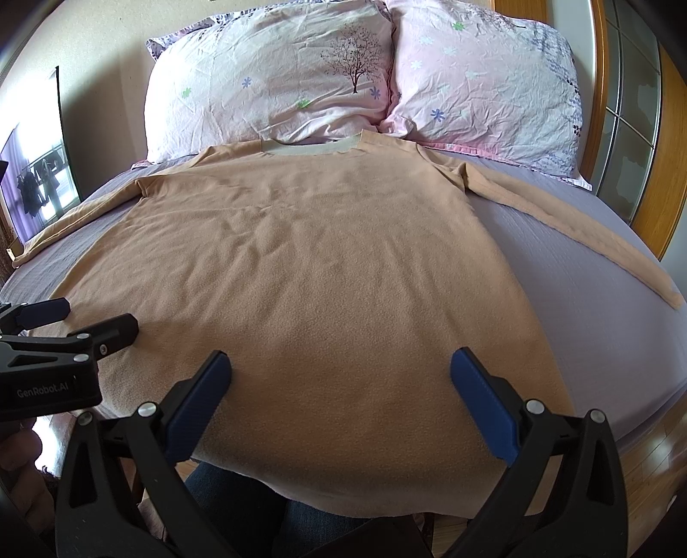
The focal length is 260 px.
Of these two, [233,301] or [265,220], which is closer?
[233,301]

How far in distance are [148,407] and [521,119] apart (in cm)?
64.3

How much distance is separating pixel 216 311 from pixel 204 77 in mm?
552

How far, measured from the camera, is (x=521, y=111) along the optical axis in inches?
14.22

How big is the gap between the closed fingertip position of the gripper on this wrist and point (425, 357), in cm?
4.0

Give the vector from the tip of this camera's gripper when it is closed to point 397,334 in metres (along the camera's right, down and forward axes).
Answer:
(0.027, -0.008, 0.003)

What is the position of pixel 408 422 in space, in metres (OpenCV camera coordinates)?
(0.028, 0.061, 0.098)

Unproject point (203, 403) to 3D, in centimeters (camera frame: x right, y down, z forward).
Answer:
(-5.2, 4.7, 8.2)

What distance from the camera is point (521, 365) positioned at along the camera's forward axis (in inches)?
4.38

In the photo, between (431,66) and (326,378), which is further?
(431,66)

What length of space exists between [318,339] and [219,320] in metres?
0.058

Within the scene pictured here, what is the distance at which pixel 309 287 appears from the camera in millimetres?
156

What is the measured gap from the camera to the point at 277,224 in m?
0.208

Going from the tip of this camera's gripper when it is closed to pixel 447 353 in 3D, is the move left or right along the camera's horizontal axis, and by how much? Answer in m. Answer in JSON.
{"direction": "right", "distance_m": 0.052}

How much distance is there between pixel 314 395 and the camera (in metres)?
0.109

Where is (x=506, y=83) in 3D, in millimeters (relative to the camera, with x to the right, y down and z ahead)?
(319, -378, 331)

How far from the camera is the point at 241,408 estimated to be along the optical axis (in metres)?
0.102

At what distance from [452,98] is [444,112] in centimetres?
3.5

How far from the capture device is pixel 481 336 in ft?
0.420

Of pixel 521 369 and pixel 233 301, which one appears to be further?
pixel 233 301

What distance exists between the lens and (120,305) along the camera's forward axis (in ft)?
0.473

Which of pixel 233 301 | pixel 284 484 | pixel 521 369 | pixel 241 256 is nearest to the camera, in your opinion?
pixel 284 484

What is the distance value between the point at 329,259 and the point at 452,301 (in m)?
0.082

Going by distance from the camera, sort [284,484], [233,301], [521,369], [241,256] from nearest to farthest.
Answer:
[284,484] → [521,369] → [233,301] → [241,256]

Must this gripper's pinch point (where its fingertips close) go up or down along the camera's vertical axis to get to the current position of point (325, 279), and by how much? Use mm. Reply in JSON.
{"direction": "up", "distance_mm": 36}

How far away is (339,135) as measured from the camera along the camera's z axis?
47.1cm

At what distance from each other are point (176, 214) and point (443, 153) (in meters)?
0.496
